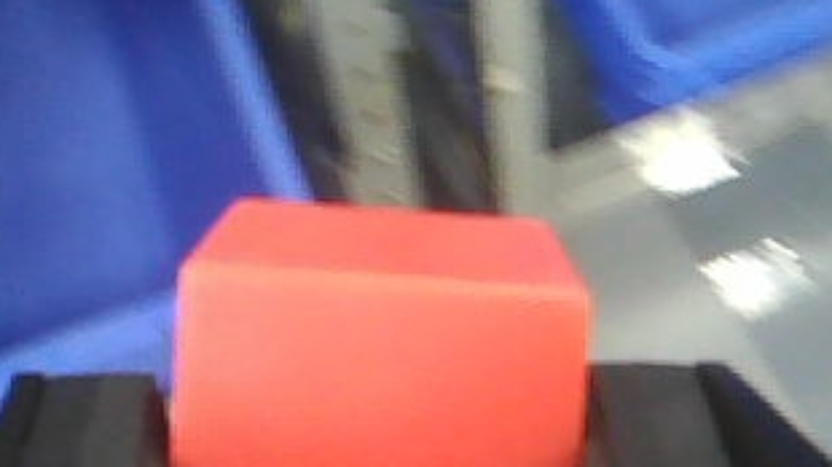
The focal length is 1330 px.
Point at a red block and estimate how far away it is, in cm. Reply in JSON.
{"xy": [382, 360], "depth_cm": 10.3}
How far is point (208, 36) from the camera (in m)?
1.06
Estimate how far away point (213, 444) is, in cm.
10.0
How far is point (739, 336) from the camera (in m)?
1.24
